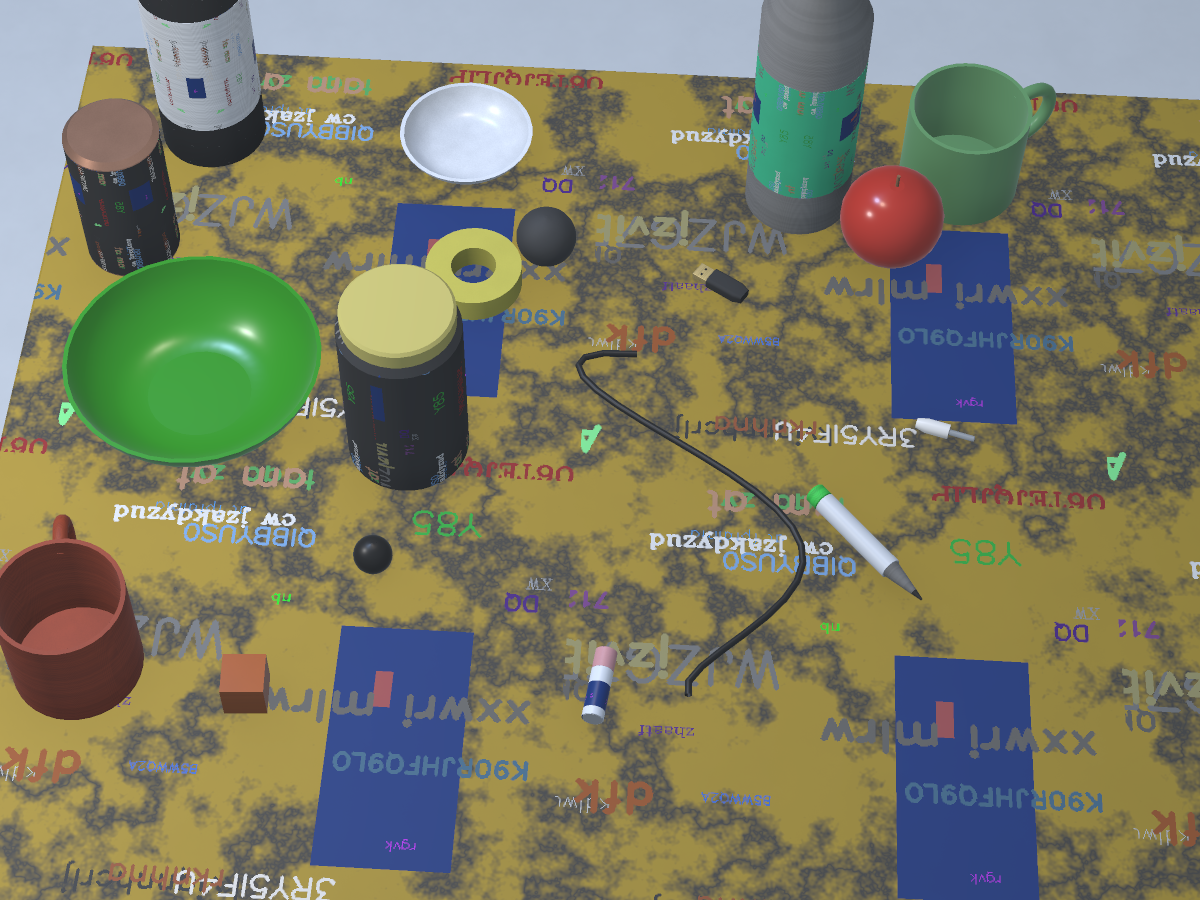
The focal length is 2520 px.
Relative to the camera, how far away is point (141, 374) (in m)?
1.743

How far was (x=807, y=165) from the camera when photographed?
176.4 cm

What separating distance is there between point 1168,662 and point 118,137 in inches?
30.78

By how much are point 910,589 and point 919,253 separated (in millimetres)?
265

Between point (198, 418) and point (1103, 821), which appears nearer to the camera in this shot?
point (1103, 821)

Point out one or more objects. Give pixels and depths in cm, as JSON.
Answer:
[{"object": "jar", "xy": [403, 376], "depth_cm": 158.5}]

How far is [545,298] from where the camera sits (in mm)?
1791

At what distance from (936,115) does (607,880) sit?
0.649 meters

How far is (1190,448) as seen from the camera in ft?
5.652

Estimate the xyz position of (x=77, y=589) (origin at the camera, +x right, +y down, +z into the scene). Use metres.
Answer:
(-0.336, 0.090, 1.618)

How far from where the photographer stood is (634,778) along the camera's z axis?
1575 millimetres

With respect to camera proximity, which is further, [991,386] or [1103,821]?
[991,386]

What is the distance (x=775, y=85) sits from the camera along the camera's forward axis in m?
1.714

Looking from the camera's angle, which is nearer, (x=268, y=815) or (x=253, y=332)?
(x=268, y=815)

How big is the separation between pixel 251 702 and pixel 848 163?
0.573 metres

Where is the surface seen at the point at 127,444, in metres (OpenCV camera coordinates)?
(-0.317, -0.004, 1.690)

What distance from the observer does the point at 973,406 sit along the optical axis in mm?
1741

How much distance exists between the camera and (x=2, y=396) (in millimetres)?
2609
